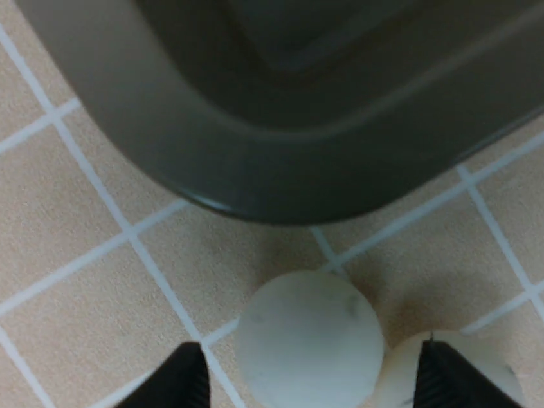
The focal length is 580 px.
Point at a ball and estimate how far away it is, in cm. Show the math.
Location: (309, 335)
Edge pixels: (239, 324), (380, 368)
Size in pixels = √((380 − 239)² + (368 − 324)²) = 148 px
Real size ≈ 3.9 cm
Distance from the camera = focal length × real size ÷ size in pixels = 580 × 3.9 ÷ 148 = 15.3 cm
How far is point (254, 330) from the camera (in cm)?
15.0
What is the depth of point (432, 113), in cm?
8.6
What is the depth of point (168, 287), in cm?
17.4
